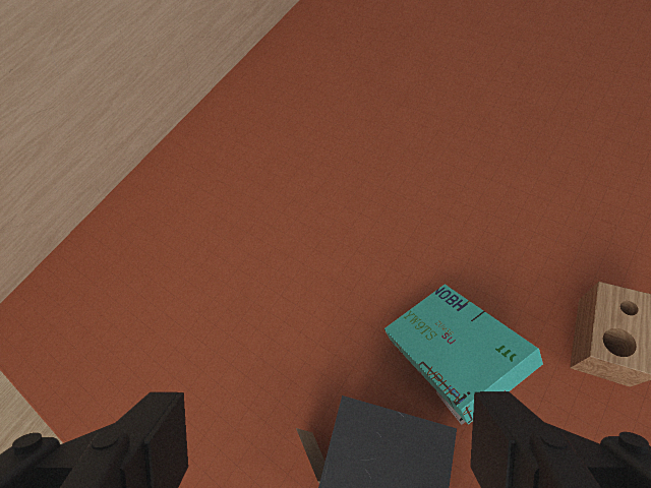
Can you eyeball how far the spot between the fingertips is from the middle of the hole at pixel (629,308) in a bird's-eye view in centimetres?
23.5 cm

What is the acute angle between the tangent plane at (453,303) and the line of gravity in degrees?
60 deg

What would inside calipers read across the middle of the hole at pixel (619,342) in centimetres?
2.3 cm

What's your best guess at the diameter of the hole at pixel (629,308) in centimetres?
1.3 cm

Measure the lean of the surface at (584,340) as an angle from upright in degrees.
0 deg

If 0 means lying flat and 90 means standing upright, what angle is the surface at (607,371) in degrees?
90 deg

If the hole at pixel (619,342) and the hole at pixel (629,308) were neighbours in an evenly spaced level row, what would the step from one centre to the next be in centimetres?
3.2 cm

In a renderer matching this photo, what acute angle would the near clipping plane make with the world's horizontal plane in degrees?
31 deg

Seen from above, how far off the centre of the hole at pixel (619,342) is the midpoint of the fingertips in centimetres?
20.8 cm

